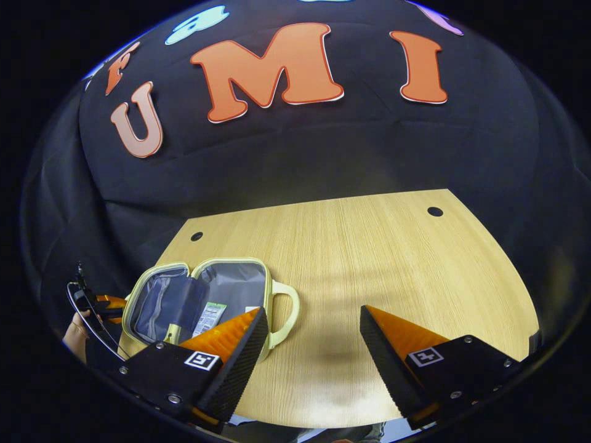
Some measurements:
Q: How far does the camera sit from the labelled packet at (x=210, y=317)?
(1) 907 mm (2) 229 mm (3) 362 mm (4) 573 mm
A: (3)
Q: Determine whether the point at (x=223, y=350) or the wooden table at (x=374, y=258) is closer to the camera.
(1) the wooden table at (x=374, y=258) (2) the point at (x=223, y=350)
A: (2)
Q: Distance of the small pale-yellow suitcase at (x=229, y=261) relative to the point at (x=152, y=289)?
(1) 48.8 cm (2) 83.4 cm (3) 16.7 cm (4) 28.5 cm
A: (4)
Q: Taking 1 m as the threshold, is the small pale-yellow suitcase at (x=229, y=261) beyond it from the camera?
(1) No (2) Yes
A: (1)
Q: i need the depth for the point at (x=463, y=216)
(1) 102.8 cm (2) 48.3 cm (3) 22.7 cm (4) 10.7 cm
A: (2)
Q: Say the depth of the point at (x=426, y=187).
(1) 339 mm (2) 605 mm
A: (2)
